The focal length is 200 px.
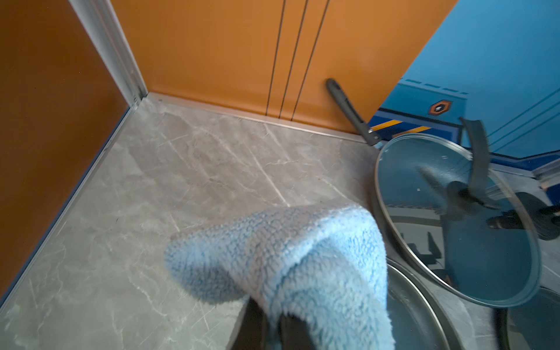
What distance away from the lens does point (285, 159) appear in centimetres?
46.4

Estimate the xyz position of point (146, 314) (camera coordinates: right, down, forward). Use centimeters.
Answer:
(-18.9, 19.9, 29.1)

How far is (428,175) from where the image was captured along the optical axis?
47.0 centimetres

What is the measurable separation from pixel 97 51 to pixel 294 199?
1.608ft

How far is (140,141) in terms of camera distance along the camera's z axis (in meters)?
0.425

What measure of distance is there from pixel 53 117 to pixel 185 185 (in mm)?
238

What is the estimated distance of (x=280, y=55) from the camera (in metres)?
0.412

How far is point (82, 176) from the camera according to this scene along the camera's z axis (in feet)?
1.328

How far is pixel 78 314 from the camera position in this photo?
0.279 metres

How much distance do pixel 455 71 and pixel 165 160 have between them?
2.057 ft

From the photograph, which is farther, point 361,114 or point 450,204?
point 361,114

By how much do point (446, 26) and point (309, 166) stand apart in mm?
338

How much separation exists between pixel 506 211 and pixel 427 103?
260 millimetres

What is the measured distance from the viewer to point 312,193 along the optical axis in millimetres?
431

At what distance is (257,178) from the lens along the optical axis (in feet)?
1.403

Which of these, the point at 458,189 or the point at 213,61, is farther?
the point at 213,61

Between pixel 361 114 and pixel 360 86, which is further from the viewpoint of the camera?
pixel 361 114

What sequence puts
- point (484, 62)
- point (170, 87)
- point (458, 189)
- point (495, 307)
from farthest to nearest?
point (170, 87) → point (484, 62) → point (458, 189) → point (495, 307)

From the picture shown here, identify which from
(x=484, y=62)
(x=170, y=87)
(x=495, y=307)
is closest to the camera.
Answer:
(x=495, y=307)

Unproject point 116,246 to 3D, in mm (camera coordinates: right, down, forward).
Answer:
(-262, 117, 326)

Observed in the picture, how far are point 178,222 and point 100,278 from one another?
0.418 ft

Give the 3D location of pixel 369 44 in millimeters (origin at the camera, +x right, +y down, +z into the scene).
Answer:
(185, -230, 377)

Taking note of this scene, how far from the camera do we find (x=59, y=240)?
31.8 cm
